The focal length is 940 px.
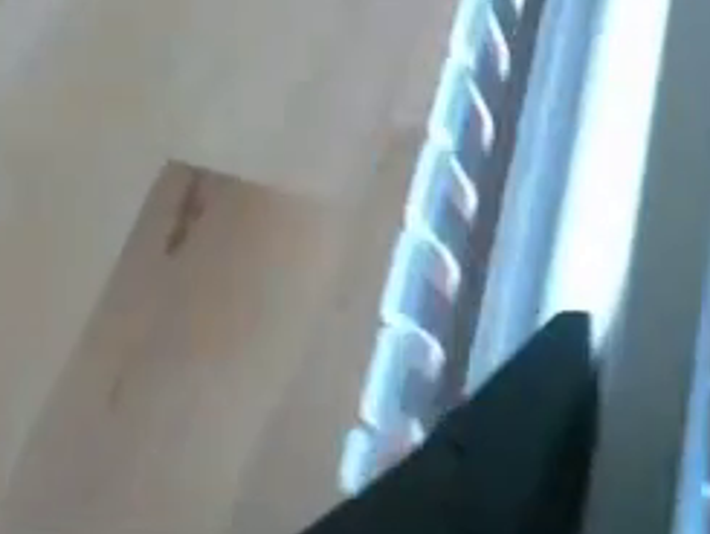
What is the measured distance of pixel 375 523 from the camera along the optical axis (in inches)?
2.44

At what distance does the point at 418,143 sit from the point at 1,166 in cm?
9.1

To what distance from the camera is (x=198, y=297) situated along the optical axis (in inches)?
7.81

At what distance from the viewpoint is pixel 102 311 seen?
0.669 feet

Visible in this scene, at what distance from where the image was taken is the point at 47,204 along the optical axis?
214mm

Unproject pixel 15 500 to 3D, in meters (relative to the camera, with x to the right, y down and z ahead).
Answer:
(-0.062, 0.043, 0.198)

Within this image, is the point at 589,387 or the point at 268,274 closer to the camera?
the point at 589,387

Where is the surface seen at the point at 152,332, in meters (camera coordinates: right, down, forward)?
(-0.038, 0.012, 0.199)

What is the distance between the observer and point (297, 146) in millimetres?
201

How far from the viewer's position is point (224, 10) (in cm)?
21.5

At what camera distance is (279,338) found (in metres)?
0.19

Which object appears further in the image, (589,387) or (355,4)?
(355,4)

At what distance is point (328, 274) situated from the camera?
0.19 m

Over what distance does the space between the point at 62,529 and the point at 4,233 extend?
62 millimetres

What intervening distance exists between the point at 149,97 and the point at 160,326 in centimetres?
5.1

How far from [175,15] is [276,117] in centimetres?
3.6

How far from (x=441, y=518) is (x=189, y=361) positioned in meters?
0.14

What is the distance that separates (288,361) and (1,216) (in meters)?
0.07

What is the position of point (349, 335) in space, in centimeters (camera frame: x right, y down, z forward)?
(0.0, 1.3, 18.7)

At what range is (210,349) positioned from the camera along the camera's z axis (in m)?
0.20

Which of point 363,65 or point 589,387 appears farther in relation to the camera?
point 363,65
